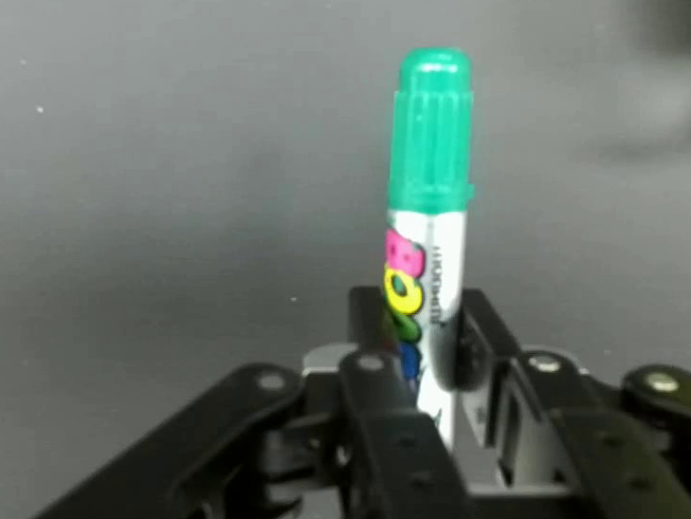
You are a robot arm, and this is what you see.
From the camera's point of view, how much farther is pixel [142, 19] than pixel [387, 365]? 101 millimetres.
Does pixel [558, 409] fall at a range of less than 140 millimetres from the camera? Write 1 for yes and 0 for no. 1
am i right that pixel [435, 314] is further from camera than pixel [7, 268]
Write 1 for yes and 0 for no. 0
Find the distance between pixel [364, 8] and the camera. 237 millimetres.
distance pixel [364, 8] and pixel [7, 268] 158 millimetres.
What's the depth to pixel [150, 279]? 255 millimetres.
